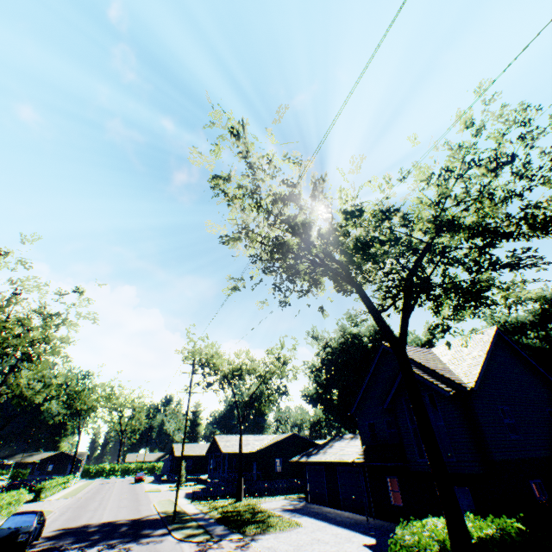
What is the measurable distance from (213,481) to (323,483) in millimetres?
20651

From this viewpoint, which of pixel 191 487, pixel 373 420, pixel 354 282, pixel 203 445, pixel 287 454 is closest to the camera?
pixel 354 282

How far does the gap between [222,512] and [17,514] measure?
1391 centimetres

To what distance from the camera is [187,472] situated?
5725 cm

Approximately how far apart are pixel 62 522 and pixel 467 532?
29951 millimetres

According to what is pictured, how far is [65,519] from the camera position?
2330 cm

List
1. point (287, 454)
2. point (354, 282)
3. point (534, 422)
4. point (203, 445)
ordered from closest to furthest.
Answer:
point (354, 282) → point (534, 422) → point (287, 454) → point (203, 445)

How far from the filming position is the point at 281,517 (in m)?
21.4

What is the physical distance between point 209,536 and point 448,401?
16.1 metres

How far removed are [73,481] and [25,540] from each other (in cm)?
5463

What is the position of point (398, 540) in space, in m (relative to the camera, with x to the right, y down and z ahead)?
(3.55, 7.70, 8.04)

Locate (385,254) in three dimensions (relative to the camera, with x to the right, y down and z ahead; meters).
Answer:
(6.47, -1.30, 16.38)

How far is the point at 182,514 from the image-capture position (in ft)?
75.7

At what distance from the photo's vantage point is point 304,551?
13.7m

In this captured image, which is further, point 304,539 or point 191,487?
point 191,487

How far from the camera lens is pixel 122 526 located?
20.2m

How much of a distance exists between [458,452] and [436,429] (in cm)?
141

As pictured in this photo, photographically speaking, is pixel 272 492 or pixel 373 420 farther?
pixel 272 492

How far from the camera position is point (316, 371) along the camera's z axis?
53.1 meters

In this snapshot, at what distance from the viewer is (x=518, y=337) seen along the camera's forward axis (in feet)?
144

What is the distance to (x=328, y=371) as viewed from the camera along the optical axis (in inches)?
1988

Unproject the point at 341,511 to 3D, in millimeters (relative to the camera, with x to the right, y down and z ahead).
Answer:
(5424, 19320, 22688)

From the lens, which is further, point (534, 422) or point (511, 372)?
point (511, 372)
